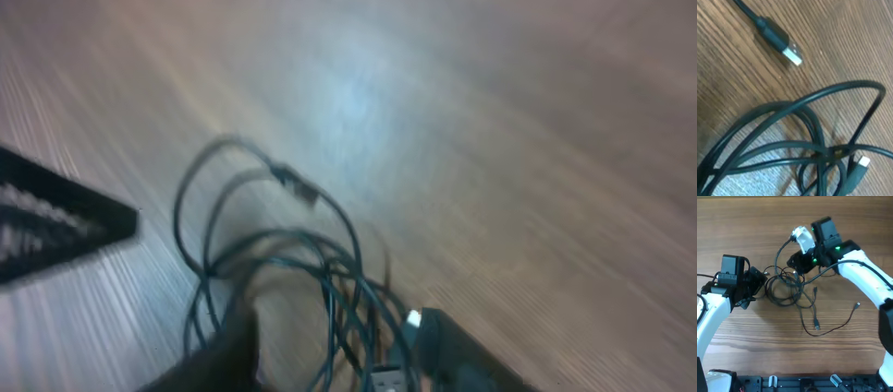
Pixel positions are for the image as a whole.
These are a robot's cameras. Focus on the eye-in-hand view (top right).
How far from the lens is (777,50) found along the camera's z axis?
0.179m

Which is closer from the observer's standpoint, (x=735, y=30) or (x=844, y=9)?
(x=735, y=30)

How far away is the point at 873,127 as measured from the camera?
0.264 m

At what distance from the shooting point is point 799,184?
22.8 centimetres

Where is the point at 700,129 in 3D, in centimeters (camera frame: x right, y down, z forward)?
(-5.2, 1.7, 16.5)

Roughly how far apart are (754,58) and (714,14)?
34 mm

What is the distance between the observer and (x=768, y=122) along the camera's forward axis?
17.6 cm

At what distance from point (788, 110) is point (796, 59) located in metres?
0.030

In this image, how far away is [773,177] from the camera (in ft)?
0.693

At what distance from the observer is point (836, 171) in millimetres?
249

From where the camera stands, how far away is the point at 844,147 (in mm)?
239

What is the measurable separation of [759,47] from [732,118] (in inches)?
1.67

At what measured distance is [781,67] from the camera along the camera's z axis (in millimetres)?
189

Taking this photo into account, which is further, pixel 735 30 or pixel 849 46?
pixel 849 46

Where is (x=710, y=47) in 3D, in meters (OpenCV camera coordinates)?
(-0.043, -0.026, 0.156)

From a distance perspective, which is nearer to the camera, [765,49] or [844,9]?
[765,49]

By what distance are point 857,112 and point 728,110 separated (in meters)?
0.109
